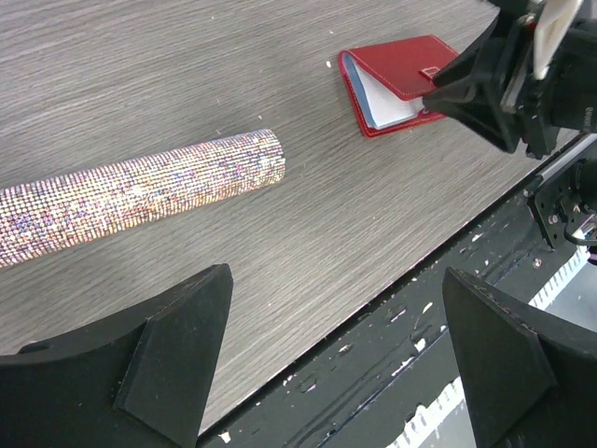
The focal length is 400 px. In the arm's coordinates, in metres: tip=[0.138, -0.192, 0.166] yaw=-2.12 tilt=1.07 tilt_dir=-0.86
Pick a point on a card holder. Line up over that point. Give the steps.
Card holder: pixel (388, 70)
Going straight down, the gripper lands at: (231, 274)
Error right in the picture ≈ 0.109 m
Error up in the picture ≈ 0.161 m
Picture right, in the arm's axes = (cos(yaw), sin(yaw)) = (cos(-2.12), sin(-2.12)) = (-0.522, -0.853)
Picture up, in the arm's axes = (-sin(yaw), cos(yaw)) = (0.853, -0.522)
Move = error right * picture right + error up * picture up = 0.109 * (-0.522, -0.853) + 0.161 * (0.853, -0.522) = (0.080, -0.177) m
Target = tip + move = (0.138, -0.192) + (0.080, -0.177) = (0.218, -0.369) m
Distance to move = sqrt(0.080^2 + (-0.177)^2) = 0.194 m
Already lined up (within 0.02 m)? 0.194 >= 0.02, so no
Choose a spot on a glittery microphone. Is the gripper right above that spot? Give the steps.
Glittery microphone: pixel (12, 224)
Going straight down, the gripper lands at: (231, 274)
Error right in the picture ≈ -0.118 m
Error up in the picture ≈ 0.025 m
Picture right, in the arm's axes = (cos(yaw), sin(yaw)) = (cos(-2.12), sin(-2.12)) = (-0.522, -0.853)
Picture up, in the arm's axes = (-sin(yaw), cos(yaw)) = (0.853, -0.522)
Move = error right * picture right + error up * picture up = -0.118 * (-0.522, -0.853) + 0.025 * (0.853, -0.522) = (0.083, 0.088) m
Target = tip + move = (0.138, -0.192) + (0.083, 0.088) = (0.221, -0.104) m
Distance to move = sqrt(0.083^2 + 0.088^2) = 0.121 m
Lined up (within 0.02 m)? 0.121 >= 0.02, so no
